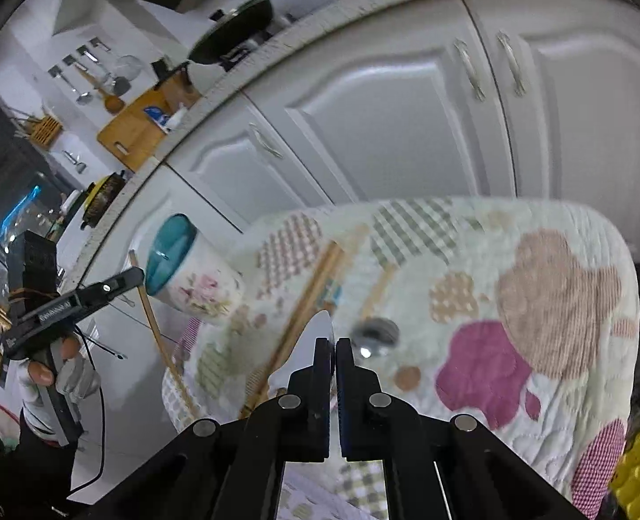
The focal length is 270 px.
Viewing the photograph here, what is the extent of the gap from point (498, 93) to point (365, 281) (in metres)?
0.371

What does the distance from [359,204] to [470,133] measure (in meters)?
0.258

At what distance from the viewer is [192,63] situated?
2.976ft

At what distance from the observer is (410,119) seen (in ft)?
1.375

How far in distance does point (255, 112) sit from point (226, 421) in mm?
560

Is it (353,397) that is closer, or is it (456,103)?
(353,397)

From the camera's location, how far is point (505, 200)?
23.0 centimetres

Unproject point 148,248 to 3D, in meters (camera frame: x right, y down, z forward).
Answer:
(-0.527, -0.043, 0.720)

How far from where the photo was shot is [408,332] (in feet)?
0.713

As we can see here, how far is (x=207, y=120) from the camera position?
0.560 metres

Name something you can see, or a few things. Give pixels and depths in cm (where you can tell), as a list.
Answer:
- quilted patchwork cloth (545, 295): 16.0 cm
- metal spoon (375, 333): 23.5 cm
- floral cup (191, 273): 31.6 cm
- white spoon (319, 331)

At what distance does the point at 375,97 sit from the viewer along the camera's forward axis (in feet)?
1.328

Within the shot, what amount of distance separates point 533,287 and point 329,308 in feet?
0.652

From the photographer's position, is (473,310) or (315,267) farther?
(315,267)

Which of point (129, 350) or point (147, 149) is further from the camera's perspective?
point (147, 149)

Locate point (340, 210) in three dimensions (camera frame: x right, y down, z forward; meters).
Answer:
(0.028, -0.068, 0.374)

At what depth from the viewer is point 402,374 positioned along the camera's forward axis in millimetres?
198

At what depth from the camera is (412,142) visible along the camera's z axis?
457mm
